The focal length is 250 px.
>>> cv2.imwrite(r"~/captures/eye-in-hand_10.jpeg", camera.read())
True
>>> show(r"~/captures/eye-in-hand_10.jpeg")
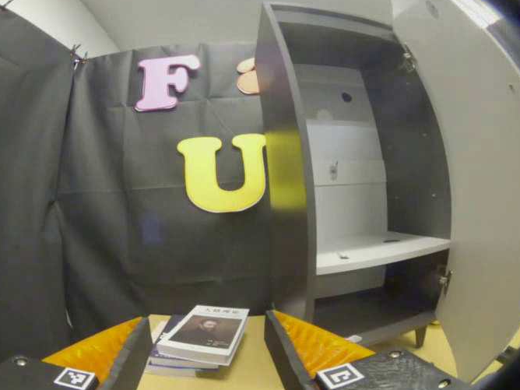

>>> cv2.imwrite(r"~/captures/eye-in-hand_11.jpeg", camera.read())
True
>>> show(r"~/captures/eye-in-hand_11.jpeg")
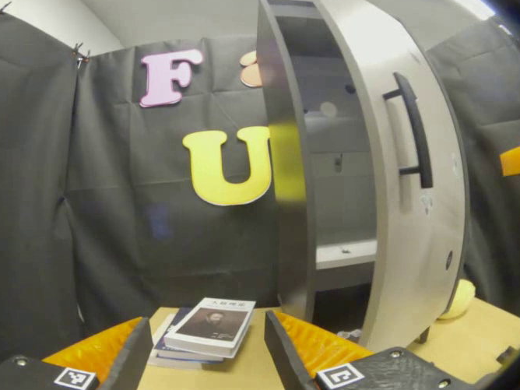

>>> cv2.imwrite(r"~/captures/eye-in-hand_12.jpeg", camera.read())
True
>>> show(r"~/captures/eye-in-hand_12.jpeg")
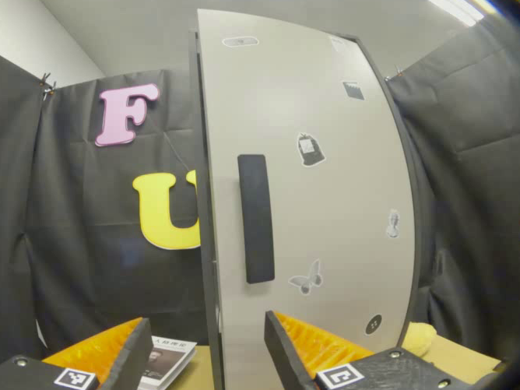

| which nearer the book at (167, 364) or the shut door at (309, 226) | the shut door |
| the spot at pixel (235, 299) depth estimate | 35.4 centimeters |
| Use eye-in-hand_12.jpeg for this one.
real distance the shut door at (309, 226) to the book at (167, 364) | 54.8 centimeters |
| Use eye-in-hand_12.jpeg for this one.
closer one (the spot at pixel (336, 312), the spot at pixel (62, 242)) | the spot at pixel (336, 312) |
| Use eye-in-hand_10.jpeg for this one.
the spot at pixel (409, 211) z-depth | 63.7 centimeters |
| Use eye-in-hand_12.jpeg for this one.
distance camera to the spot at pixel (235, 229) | 37.2 centimeters |
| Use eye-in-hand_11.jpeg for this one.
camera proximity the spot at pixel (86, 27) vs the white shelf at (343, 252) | the white shelf at (343, 252) |
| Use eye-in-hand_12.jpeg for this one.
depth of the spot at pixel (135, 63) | 209.6 centimeters |
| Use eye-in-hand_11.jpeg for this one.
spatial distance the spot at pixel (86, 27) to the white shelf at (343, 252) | 241.3 centimeters |
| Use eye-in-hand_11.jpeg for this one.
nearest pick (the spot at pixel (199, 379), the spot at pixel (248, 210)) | the spot at pixel (199, 379) |
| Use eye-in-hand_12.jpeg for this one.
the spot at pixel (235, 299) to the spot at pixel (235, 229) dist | 12.6 centimeters |
